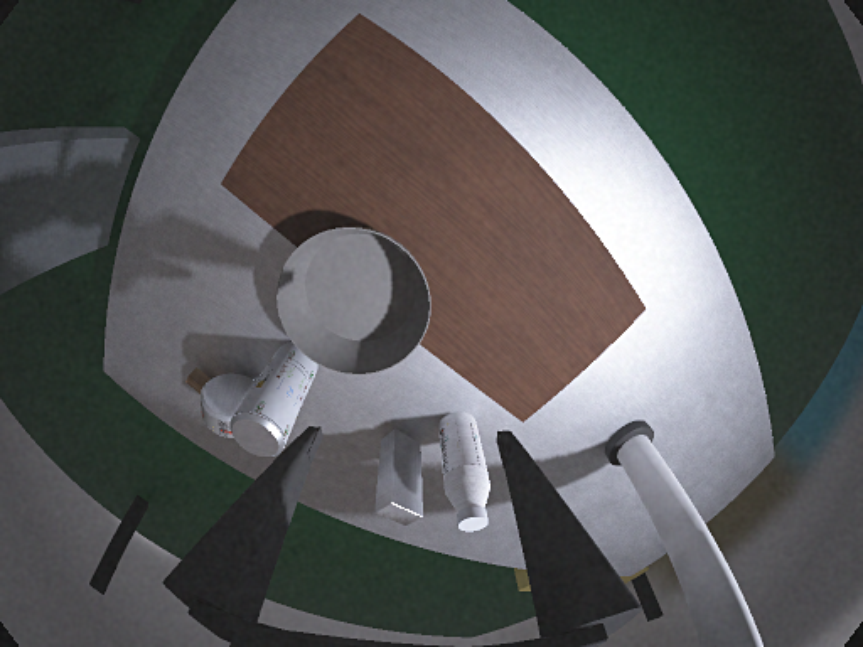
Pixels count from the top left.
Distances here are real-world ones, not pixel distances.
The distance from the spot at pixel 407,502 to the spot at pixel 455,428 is 10.6 cm.
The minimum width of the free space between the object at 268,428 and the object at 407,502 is 12.6 cm.
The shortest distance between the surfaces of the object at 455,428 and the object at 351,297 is 12.2 cm.
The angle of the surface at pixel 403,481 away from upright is 0 deg.
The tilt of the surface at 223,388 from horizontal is 90 deg.
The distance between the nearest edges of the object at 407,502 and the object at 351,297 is 12.0 cm.
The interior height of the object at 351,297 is 4.8 cm.
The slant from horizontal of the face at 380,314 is 0 deg.
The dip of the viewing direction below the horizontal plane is 65 deg.
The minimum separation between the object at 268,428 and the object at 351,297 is 2.1 cm.
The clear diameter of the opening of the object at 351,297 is 14.0 cm.
